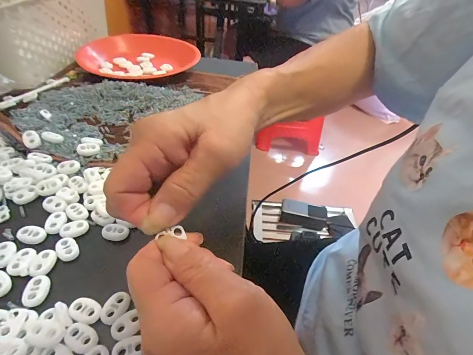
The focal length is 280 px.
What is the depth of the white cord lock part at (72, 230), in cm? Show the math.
Edges: (59, 232), (89, 226)
Real size: about 2.7 cm
Apparent size = sqrt((89 - 59)^2 + (232 - 226)^2) = 31 px
Distance from the camera = focal length * real size / apparent size = 280 * 2.7 / 31 = 24.4 cm
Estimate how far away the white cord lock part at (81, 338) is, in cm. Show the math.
Edges: (68, 347), (93, 328)
Real size: about 2.1 cm
Apparent size = sqrt((93 - 68)^2 + (347 - 328)^2) = 31 px
Distance from the camera = focal length * real size / apparent size = 280 * 2.1 / 31 = 19.0 cm
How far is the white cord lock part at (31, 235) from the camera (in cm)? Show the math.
Edges: (16, 235), (47, 235)
Real size: about 2.7 cm
Apparent size = 47 - 16 = 31 px
Distance from the camera = focal length * real size / apparent size = 280 * 2.7 / 31 = 24.4 cm
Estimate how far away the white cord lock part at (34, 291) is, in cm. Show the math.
Edges: (45, 275), (27, 307)
Real size: about 2.7 cm
Apparent size = sqrt((45 - 27)^2 + (307 - 275)^2) = 37 px
Distance from the camera = focal length * real size / apparent size = 280 * 2.7 / 37 = 20.4 cm
